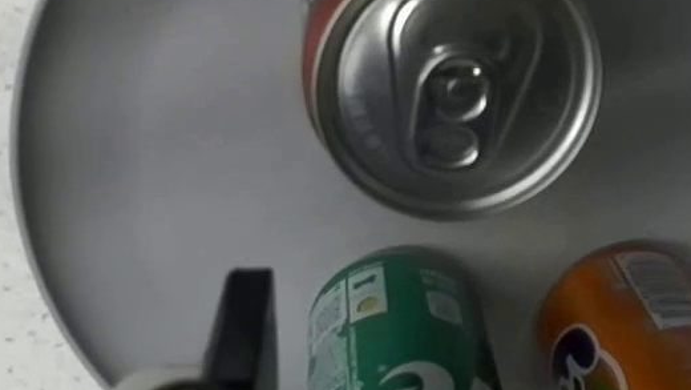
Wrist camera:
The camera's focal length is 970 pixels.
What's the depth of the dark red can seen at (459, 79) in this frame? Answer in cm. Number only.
17.8
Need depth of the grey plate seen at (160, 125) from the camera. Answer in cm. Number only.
28.7
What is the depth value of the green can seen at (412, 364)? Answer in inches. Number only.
10.2
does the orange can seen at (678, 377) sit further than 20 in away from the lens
No.
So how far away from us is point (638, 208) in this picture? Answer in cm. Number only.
31.2
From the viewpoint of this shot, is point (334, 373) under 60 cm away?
Yes.
